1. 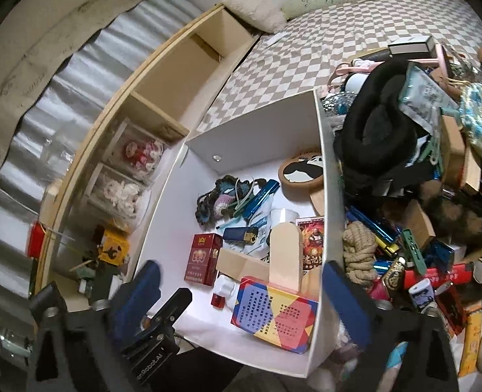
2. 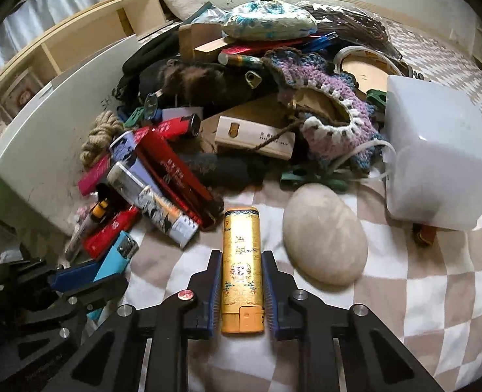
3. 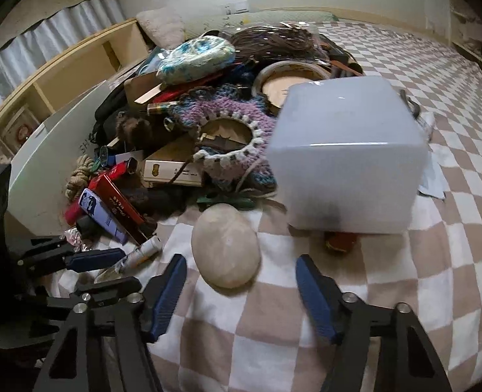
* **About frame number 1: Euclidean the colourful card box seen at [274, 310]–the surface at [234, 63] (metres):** 0.911
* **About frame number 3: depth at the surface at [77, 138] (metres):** 0.226
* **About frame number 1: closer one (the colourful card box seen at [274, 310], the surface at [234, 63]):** colourful card box seen at [274, 310]
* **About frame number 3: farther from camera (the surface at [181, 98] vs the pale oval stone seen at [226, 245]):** surface at [181, 98]
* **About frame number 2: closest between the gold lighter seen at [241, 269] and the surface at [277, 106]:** gold lighter seen at [241, 269]
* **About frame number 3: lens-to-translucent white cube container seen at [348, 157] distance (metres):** 0.081
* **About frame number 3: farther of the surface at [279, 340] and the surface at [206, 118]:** surface at [206, 118]
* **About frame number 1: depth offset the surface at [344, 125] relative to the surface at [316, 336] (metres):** 0.106
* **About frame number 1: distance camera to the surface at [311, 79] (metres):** 0.440
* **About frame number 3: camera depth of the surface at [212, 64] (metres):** 0.170
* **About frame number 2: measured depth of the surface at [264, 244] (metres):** 0.119
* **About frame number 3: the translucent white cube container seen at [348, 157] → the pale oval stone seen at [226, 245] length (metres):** 0.088
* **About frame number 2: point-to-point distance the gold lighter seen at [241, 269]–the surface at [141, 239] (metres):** 0.075
